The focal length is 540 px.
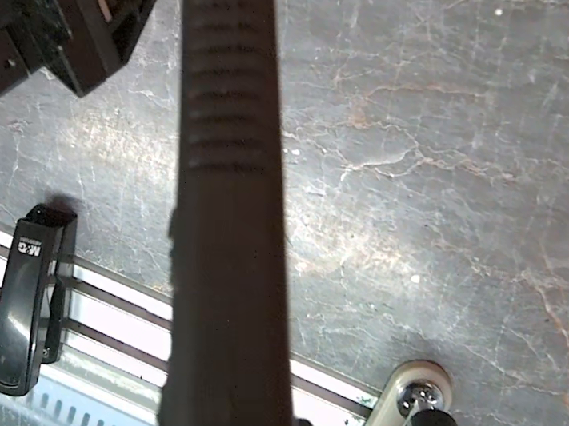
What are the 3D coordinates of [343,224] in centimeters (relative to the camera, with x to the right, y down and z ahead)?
(3.3, 0.5, 32.9)

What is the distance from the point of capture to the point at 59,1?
0.123m

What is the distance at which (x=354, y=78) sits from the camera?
0.298m

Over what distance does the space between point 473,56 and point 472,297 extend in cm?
13.4

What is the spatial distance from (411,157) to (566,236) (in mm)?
95

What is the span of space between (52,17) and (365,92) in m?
0.200

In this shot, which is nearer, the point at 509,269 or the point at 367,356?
the point at 509,269

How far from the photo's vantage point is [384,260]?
33.6 cm

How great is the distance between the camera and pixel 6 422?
0.397m

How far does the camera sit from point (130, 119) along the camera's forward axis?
1.030ft

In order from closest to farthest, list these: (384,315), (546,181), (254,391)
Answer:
(254,391) → (546,181) → (384,315)

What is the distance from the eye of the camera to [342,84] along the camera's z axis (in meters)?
0.300

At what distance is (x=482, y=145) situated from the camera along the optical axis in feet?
1.008

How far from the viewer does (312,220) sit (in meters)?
0.329

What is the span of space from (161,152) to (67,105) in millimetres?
63

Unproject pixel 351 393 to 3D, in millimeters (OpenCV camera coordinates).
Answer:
(41, 107, 370)

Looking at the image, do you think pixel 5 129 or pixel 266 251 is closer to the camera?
pixel 266 251
